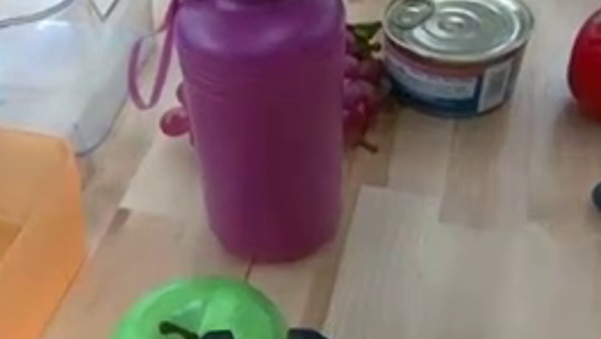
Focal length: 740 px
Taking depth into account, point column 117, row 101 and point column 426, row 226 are 22 cm apart.
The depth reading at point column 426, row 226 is 40 cm.
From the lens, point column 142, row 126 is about 47 cm away.
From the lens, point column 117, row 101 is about 48 cm away.
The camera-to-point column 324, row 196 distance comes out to 37 cm.
